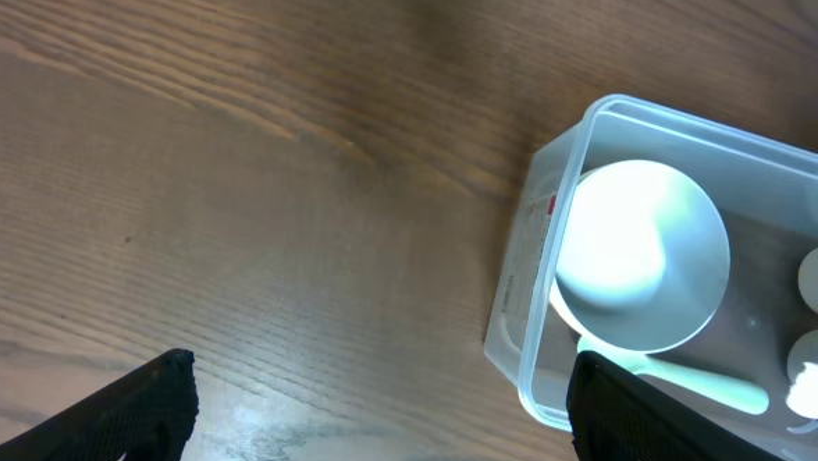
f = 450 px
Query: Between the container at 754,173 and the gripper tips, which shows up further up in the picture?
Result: the container at 754,173
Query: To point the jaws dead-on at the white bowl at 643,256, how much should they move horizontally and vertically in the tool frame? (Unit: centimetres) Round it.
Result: right 19, down 10
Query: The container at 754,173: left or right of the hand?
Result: right
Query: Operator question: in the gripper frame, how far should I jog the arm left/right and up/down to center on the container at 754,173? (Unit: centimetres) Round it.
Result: right 24, down 3
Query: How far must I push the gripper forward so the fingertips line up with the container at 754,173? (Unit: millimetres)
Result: 199
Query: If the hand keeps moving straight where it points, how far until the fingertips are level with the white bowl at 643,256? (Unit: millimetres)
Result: 207
